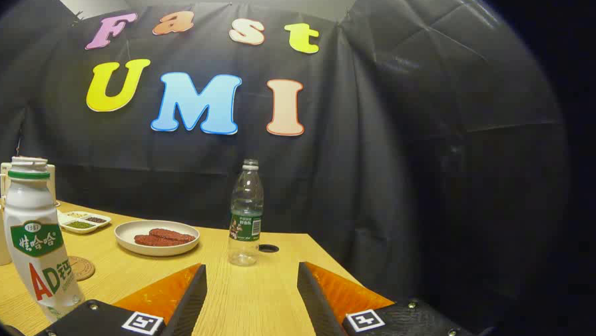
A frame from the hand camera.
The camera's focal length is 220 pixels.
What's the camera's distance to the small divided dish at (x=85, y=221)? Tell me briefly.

Maybe 36.7 cm.

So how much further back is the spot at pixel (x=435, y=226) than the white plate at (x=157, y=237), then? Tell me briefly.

Looks like 23.0 cm.

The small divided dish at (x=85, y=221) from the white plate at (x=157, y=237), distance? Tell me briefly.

approx 25.5 cm

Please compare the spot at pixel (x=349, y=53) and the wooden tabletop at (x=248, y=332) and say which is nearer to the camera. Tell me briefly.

Should be the wooden tabletop at (x=248, y=332).

